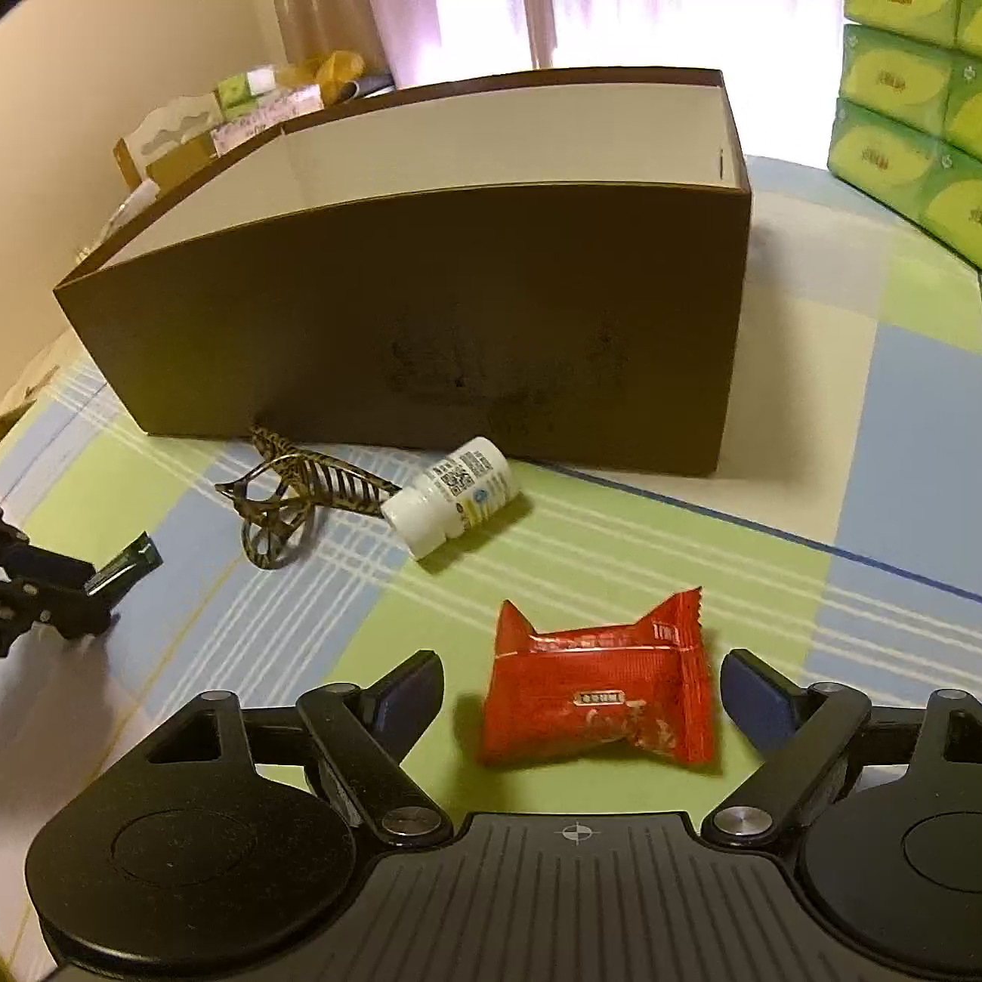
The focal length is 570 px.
> If some code reports x(the dark green tube) < x(the hair clip) for this photo, which way across the image, right or left, does its x-axis run?
Right
> Which side of the hair clip would I tap, left or right as seen in the image, to move it farther from the white bottle @ [457, 498]?
Right
> If this photo were mirrored horizontally, would the dark green tube appear to the right or left of the white bottle @ [457, 498]?
Right
> Which statement about distance from the camera is true: the red snack packet @ [601, 693] is nearer or the hair clip is nearer?
The red snack packet is nearer
